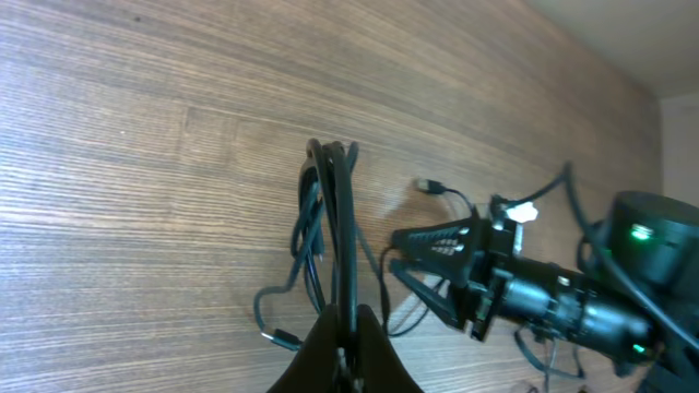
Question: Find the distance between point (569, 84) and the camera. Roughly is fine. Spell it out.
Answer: Twenty-three inches

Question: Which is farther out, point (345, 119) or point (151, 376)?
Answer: Point (345, 119)

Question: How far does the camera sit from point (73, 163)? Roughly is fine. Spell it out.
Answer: Nine inches

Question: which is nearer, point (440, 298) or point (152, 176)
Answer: Point (152, 176)

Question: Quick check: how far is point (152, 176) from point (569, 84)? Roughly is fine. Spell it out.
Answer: Twenty-four inches

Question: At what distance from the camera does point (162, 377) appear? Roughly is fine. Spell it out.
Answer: Ten inches

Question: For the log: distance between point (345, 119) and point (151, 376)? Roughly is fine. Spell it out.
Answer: Ten inches

